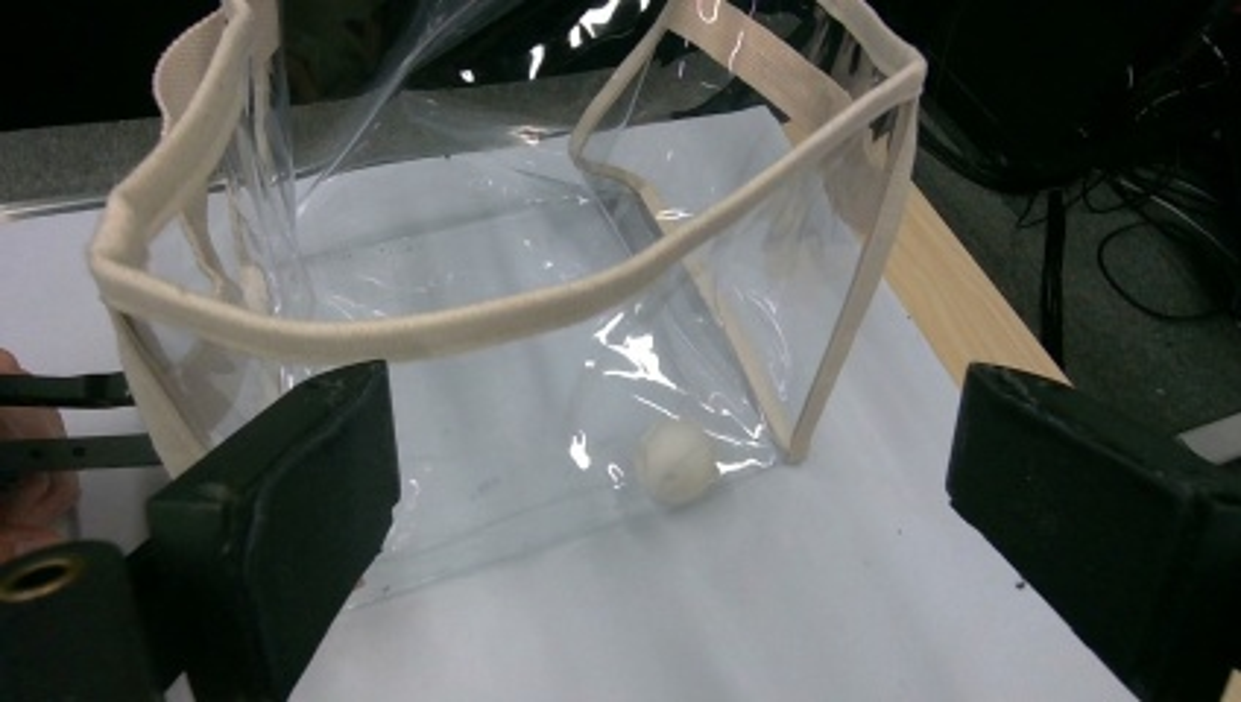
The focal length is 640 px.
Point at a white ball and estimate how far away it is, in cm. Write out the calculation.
Position in the image: (674, 466)
Edges: (646, 432), (706, 492)
Apparent span = √((706 - 646)² + (492 - 432)²) = 85 px
Actual span ≈ 4.3 cm
Depth = focal length × actual span / apparent span = 640 × 4.3 / 85 = 32.4 cm
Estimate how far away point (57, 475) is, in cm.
22.1
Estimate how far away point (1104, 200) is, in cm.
144.3
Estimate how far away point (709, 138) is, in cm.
46.4
